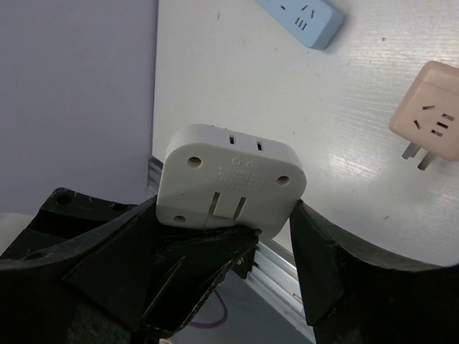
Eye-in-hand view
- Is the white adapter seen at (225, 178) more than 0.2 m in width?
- No.
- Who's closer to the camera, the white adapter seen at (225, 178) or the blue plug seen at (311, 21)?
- The white adapter.
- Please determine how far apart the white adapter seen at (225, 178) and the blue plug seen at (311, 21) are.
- 255 mm.
